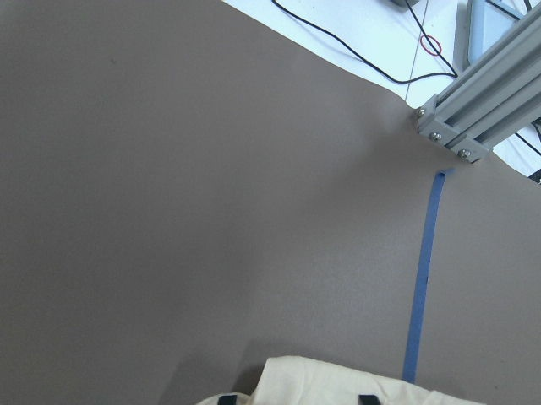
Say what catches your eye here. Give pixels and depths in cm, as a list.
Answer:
- aluminium post (474, 109): 31.9 cm

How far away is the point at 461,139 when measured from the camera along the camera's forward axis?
0.346 metres

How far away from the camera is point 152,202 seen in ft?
0.821

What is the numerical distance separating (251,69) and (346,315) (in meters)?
0.207

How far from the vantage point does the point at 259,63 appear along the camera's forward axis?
13.06 inches

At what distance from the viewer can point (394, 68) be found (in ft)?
1.846

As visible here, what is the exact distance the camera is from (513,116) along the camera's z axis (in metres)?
0.315

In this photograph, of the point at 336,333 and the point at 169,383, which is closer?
the point at 169,383

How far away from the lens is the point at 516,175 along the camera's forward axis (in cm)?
38.6

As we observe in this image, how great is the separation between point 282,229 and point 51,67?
192 mm

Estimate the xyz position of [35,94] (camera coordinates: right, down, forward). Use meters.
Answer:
(-0.152, -0.071, 0.253)

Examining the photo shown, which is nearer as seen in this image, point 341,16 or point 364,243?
point 364,243

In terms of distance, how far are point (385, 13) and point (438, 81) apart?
0.453ft

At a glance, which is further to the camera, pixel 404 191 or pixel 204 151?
pixel 404 191

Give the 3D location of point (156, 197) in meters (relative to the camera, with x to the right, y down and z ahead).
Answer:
(-0.073, -0.005, 0.252)

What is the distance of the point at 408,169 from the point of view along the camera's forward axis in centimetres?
34.0

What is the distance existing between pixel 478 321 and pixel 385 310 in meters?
0.083

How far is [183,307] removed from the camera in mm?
230
